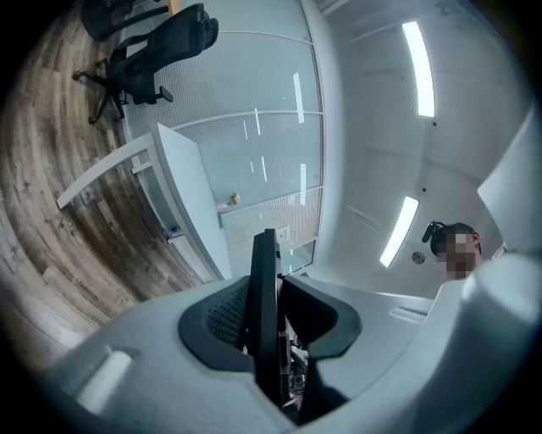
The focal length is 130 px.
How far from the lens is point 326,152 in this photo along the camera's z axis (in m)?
1.75

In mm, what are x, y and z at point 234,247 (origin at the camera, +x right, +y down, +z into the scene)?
(-599, 475, 1878)

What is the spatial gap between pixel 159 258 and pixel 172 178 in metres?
1.24

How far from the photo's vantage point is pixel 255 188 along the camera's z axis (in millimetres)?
1610

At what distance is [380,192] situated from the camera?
6.316ft

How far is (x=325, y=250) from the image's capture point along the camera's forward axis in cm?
298.6

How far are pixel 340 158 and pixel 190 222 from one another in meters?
2.27

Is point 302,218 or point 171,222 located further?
point 302,218

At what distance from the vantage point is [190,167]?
681 mm

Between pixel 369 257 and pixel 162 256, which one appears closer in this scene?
pixel 162 256

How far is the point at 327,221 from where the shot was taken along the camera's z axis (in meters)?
2.48

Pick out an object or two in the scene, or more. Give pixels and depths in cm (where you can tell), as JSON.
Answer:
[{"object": "keyboard", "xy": [265, 317]}, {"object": "desk", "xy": [182, 183], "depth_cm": 49.1}]

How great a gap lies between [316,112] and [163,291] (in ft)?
9.13

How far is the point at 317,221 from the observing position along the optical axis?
239.2 cm

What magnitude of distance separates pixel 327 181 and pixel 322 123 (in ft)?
3.02

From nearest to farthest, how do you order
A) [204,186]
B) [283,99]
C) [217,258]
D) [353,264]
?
[217,258]
[204,186]
[283,99]
[353,264]

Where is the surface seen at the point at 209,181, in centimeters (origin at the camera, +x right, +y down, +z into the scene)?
(-72.7, -39.3, 134.4)

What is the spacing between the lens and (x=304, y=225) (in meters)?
2.29
